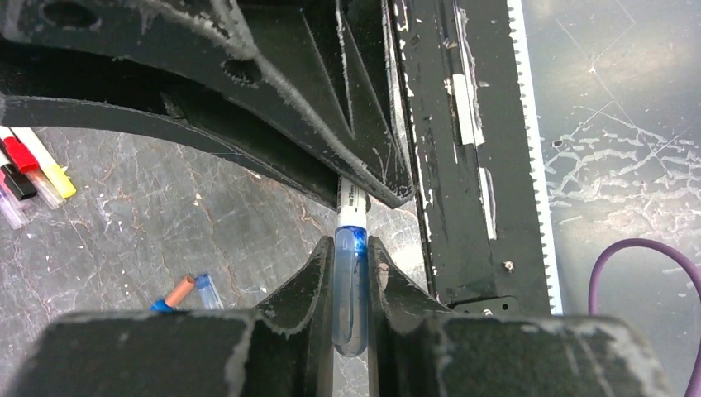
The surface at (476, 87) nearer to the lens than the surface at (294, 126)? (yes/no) no
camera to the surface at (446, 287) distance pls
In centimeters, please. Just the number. 35.7
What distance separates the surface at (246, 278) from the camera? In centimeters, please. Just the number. 34.7
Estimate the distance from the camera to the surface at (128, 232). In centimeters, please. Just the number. 34.1
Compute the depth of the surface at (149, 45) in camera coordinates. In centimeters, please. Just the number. 7.3
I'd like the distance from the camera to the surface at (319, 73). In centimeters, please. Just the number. 10.9
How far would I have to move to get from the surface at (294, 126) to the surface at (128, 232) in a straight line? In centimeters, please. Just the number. 31.6
